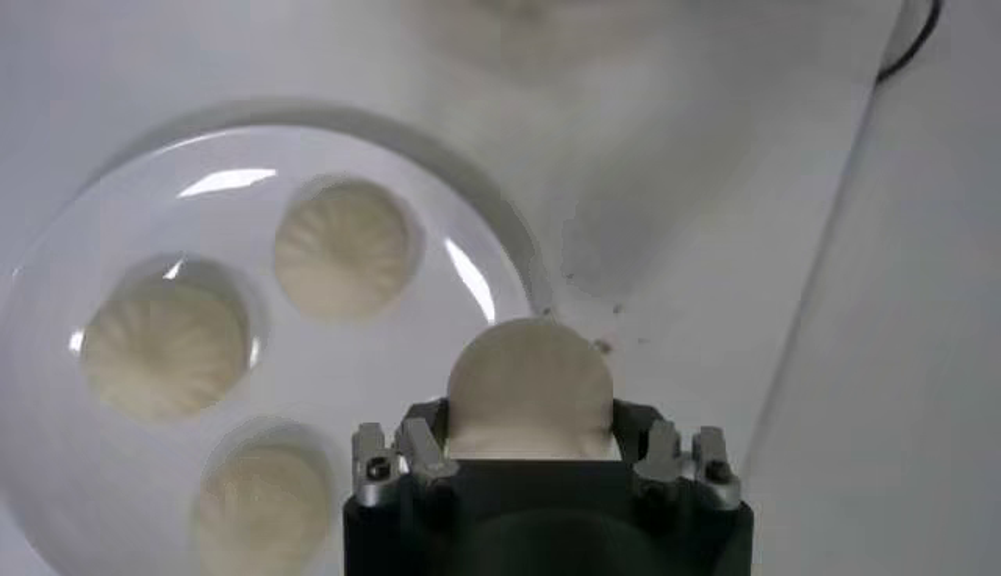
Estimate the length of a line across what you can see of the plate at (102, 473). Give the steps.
True size ~ 31.9 cm
Opposite edges: (36, 547), (396, 155)
Size in the image = sqrt((396 - 36)**2 + (547 - 155)**2) = 532 px
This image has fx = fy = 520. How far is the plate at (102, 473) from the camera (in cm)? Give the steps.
Distance = focal length * true size / size in the image = 520 * 31.9 / 532 = 31.2 cm
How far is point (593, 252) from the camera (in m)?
0.377
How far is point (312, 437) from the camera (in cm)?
34.2
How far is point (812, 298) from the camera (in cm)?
41.4
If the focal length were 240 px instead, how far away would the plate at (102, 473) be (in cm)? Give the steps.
Distance = focal length * true size / size in the image = 240 * 31.9 / 532 = 14.4 cm
